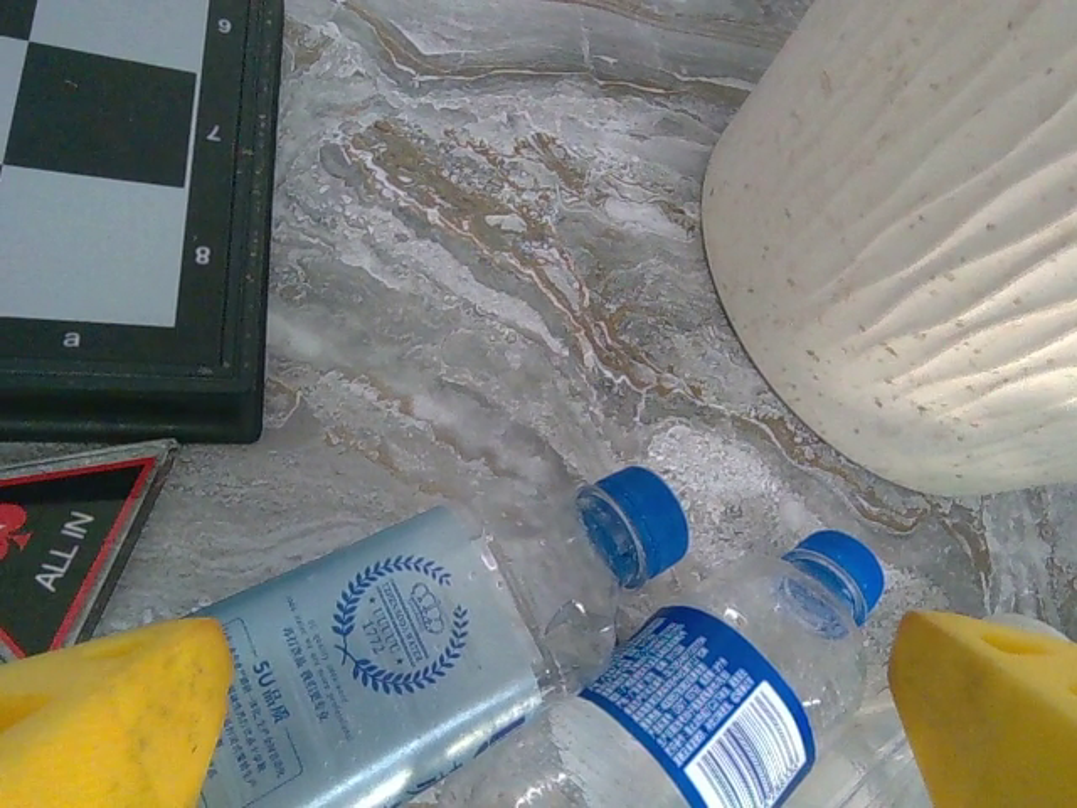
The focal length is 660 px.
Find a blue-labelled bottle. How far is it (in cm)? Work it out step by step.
Position in the image: (409, 647)
Endpoints: (386, 530), (482, 749)
Apparent size = √((482 - 386)² + (749 - 530)²) = 239 px
Real size ≈ 5.2 cm
Distance from the camera = focal length · real size / apparent size = 660 · 5.2 / 239 = 14.4 cm
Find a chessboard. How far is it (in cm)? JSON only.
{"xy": [140, 101], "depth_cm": 17.8}
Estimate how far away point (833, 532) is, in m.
0.222
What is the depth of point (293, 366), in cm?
20.9
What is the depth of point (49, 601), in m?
0.162
